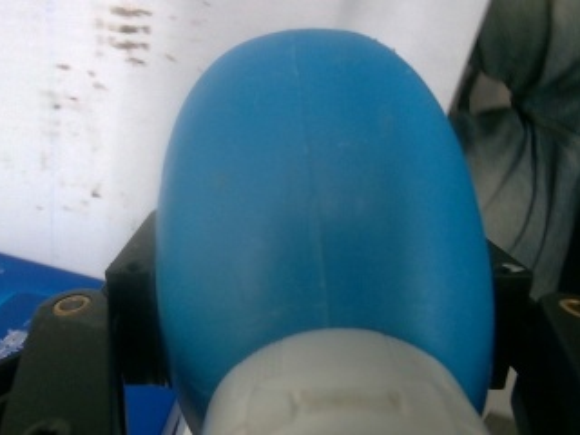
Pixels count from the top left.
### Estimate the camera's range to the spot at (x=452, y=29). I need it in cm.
About 26.9 centimetres.

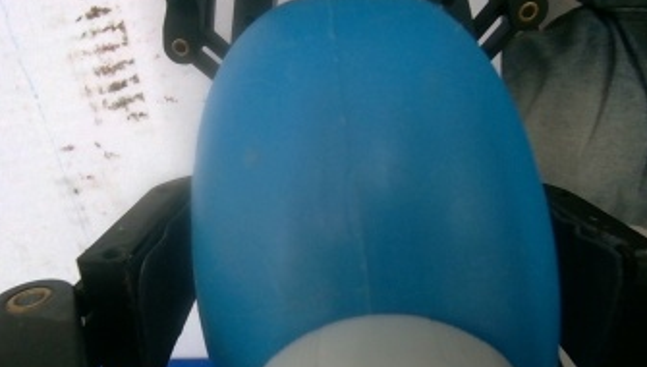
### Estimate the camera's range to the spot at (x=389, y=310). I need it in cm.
About 6.1 centimetres.

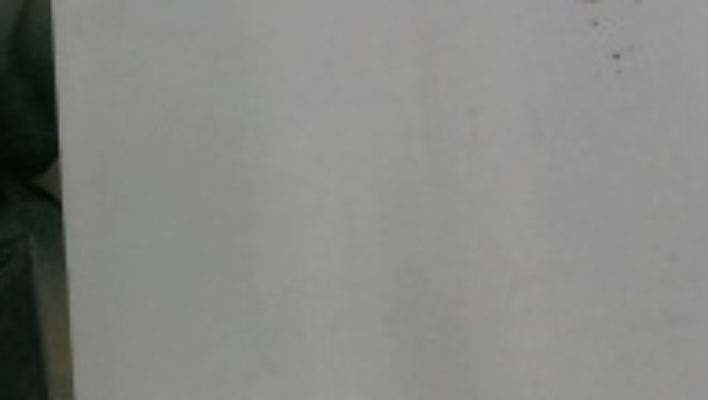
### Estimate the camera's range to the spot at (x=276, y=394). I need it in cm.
About 24.4 centimetres.

